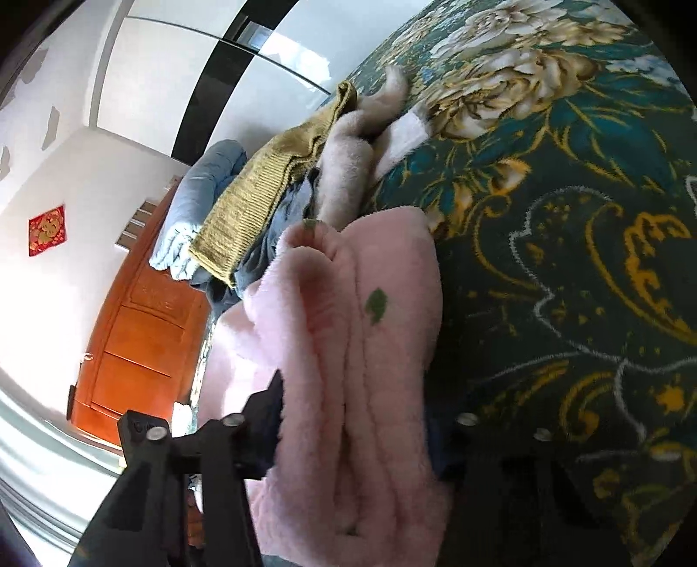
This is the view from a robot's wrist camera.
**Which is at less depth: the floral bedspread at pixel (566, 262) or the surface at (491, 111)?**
The floral bedspread at pixel (566, 262).

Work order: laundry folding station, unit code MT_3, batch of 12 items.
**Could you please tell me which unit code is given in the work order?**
The unit code given in the work order is MT_3.

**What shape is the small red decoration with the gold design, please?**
Roughly square

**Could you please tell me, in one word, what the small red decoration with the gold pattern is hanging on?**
Wall

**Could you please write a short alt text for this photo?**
A gripper reaches for a fluffy pink item beside other folded fabrics on a dark green floral cover.

